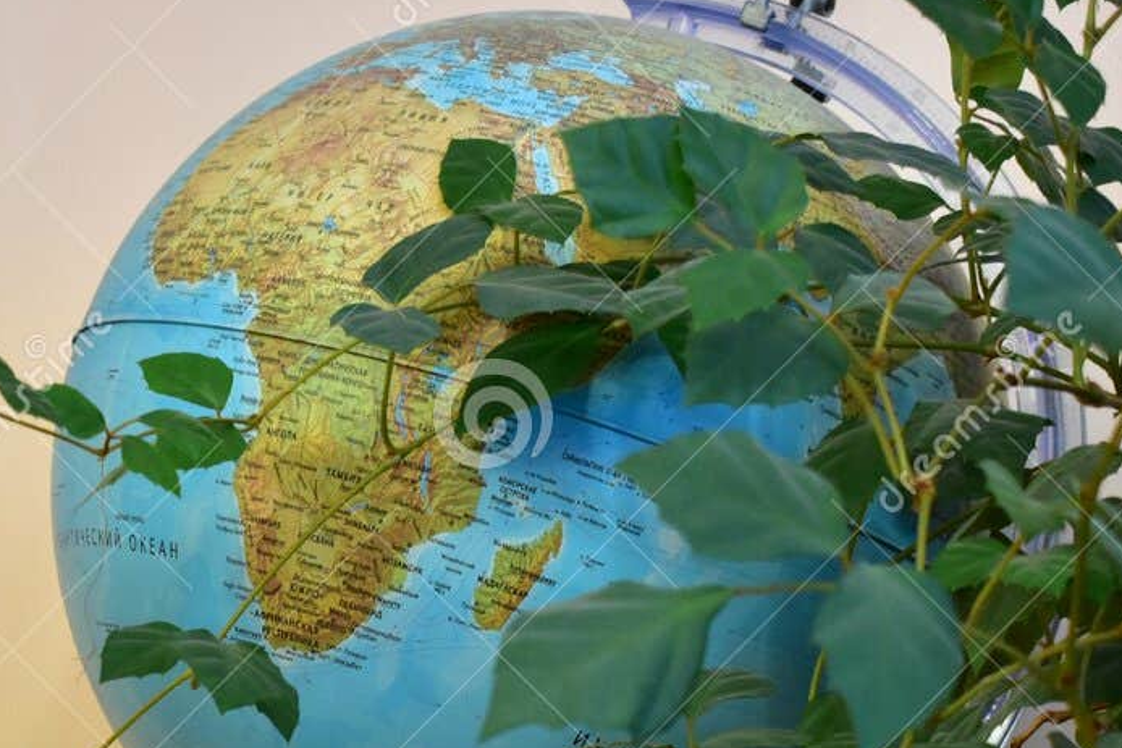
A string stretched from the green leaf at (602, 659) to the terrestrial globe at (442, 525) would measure 21.7 cm.
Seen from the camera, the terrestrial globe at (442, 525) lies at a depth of 103.0 cm.
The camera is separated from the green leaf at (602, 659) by 81.9 cm.
